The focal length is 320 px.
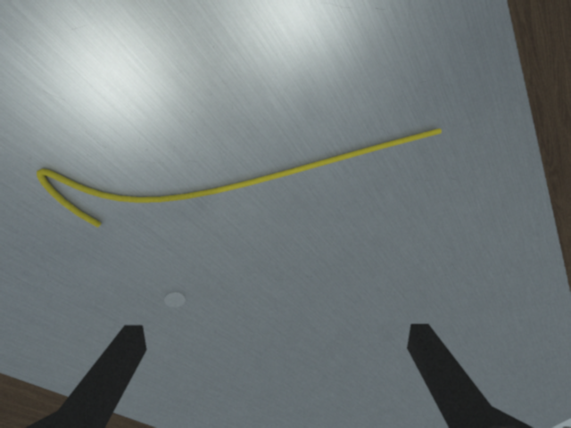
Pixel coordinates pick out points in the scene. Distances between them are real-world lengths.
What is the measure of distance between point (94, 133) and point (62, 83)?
43 mm

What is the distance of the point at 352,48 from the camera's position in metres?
0.29

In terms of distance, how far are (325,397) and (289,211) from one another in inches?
16.46

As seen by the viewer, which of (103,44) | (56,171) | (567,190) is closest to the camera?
(103,44)

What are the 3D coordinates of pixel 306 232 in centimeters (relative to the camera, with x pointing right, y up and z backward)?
(2.5, -2.2, -39.0)

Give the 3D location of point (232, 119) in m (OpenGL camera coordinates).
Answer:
(-0.049, 0.089, -0.302)

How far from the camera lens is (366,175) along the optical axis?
0.36 metres

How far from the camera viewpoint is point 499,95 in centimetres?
34.6

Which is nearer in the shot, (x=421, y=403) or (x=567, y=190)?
(x=421, y=403)

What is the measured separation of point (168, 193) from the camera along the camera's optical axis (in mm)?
328

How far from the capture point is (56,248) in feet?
1.10

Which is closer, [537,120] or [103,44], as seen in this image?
[103,44]

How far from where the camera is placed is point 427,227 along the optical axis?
0.43 meters

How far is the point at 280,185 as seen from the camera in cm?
34.9

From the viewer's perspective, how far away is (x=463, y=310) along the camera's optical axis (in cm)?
54.4

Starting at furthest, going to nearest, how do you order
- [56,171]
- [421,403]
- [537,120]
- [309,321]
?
[537,120]
[421,403]
[309,321]
[56,171]

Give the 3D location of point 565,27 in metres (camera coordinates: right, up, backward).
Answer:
(1.076, 0.719, -1.249)

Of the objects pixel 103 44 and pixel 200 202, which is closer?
pixel 103 44

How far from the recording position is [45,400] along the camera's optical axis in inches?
69.28

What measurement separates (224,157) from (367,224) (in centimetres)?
19.4

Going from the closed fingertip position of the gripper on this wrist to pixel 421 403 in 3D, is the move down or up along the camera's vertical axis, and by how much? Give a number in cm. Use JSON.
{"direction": "down", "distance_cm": 36.1}

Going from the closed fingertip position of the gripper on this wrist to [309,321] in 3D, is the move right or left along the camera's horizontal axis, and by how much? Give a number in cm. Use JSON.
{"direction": "right", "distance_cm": 3.8}

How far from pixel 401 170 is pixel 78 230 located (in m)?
0.35

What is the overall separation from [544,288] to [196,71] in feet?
2.11

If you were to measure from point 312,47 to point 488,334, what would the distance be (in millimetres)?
601

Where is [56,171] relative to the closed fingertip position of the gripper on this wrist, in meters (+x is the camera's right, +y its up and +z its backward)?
(-0.206, 0.084, -0.177)

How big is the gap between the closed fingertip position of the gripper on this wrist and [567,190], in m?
2.21
